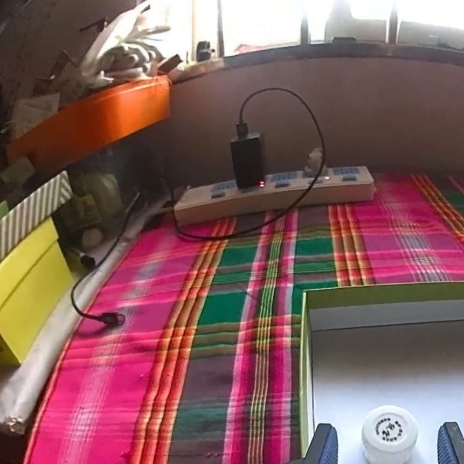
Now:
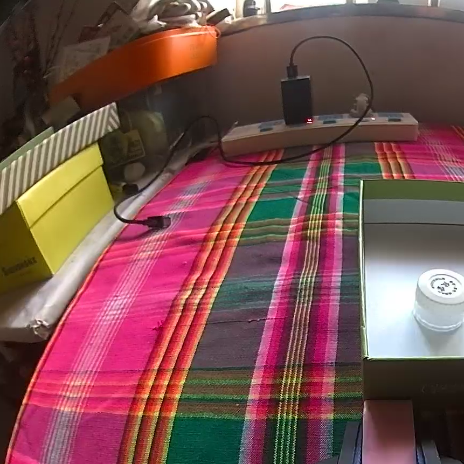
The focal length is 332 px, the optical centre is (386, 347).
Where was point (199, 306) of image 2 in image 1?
[160, 433]
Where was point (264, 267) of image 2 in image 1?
[216, 389]
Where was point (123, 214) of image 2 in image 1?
[80, 301]
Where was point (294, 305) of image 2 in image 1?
[248, 439]
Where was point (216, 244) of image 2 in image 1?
[169, 354]
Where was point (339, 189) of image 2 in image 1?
[288, 279]
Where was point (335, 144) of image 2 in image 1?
[288, 211]
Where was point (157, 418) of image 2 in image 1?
out of view
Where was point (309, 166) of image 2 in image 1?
[260, 243]
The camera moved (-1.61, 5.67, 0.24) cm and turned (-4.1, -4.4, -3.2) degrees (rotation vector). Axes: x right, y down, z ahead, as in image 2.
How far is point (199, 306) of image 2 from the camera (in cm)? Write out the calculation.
In image 1: (160, 433)
Lens distortion: too large to triangulate
Estimated depth ≈ 17.2 cm
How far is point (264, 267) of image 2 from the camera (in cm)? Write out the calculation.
In image 1: (216, 389)
Lens distortion: too large to triangulate
Estimated depth ≈ 19.5 cm
